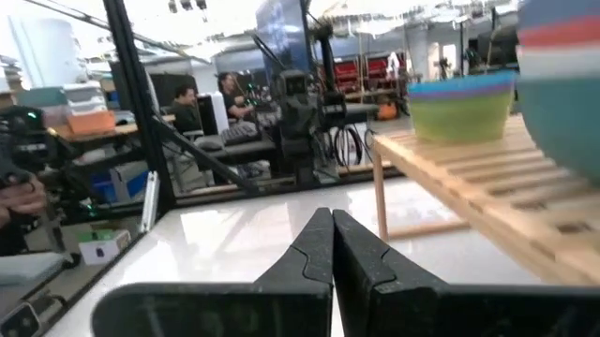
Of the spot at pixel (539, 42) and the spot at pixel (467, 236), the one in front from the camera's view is the spot at pixel (539, 42).
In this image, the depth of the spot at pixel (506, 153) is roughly 0.283 metres.
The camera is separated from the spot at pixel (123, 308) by 0.035 metres.
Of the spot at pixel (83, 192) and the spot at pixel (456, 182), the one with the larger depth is the spot at pixel (83, 192).
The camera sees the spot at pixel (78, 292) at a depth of 0.460 metres.
